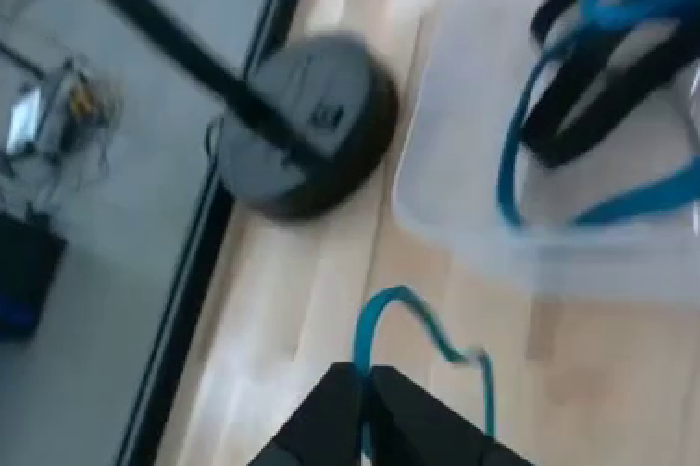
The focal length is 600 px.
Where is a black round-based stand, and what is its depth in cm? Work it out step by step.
Position in the image: (325, 84)
Endpoints: (237, 197), (375, 59)
Apparent span = √((375 - 237)² + (197 - 59)²) = 195 px
True span ≈ 11.7 cm
Depth = focal length × true span / apparent span = 600 × 11.7 / 195 = 36.0 cm
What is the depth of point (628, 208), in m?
0.227
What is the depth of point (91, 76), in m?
3.112
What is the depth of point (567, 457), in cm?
23.1
